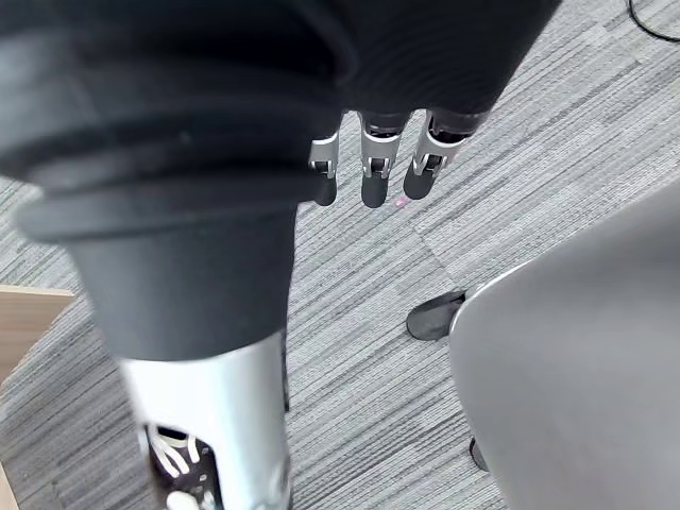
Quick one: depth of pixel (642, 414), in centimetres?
I'd estimate 12.9 cm.
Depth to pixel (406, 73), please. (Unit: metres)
Pixel (406, 73) sits about 0.061 m away.
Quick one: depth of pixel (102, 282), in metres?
0.045 m or so.
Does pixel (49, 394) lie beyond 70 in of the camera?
No.
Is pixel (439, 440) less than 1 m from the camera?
Yes.
